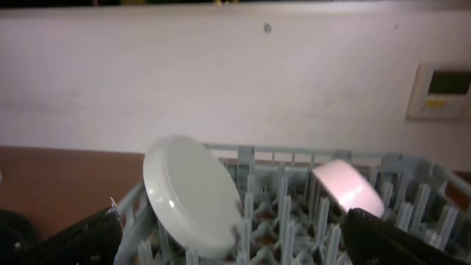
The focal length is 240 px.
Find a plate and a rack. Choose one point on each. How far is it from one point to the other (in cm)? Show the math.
Plate: at (193, 195), depth ≈ 29.1 cm
Rack: at (253, 159), depth ≈ 48.0 cm
Offset across the image ≈ 9.2 cm
Depth offset = 48.0 - 29.1 = 18.9 cm
Total distance = √(offset across the image² + depth offset²) = √(9.2² + 18.9²) = 21.0 cm
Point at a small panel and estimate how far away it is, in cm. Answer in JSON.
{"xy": [441, 93], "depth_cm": 54.5}
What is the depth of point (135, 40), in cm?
59.0
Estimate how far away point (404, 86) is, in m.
0.557
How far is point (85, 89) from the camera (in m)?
0.645
